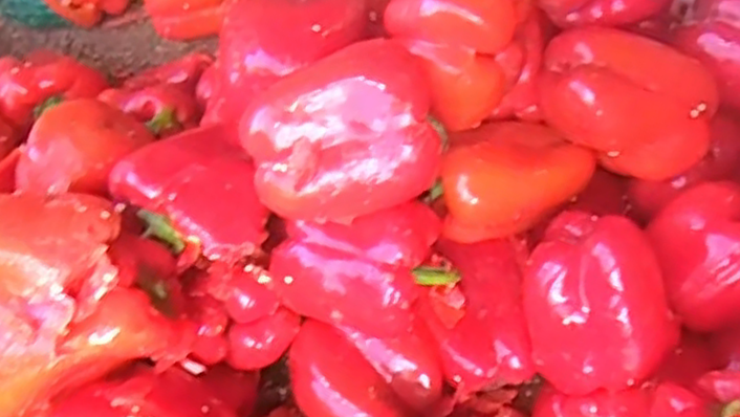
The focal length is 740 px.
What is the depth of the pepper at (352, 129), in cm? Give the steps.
Opposite edges: (240, 143), (428, 82)
True size: about 11.7 cm
Size in the image = sqrt((428 - 240)^2 + (143 - 82)^2) = 198 px
Distance from the camera = focal length * true size / size in the image = 740 * 11.7 / 198 = 43.7 cm
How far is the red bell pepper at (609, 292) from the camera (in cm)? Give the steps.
Opposite edges: (583, 212), (583, 394)
True size: about 11.3 cm
Size in the image = 394 - 212 = 182 px
Distance from the camera = focal length * true size / size in the image = 740 * 11.3 / 182 = 45.9 cm
